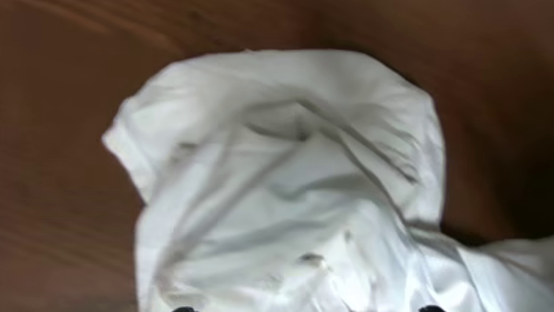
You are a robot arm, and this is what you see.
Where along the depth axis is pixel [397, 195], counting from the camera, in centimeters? Around 31.3 cm
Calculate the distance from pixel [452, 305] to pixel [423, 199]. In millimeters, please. Around 77 mm
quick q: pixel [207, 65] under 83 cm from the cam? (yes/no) Yes
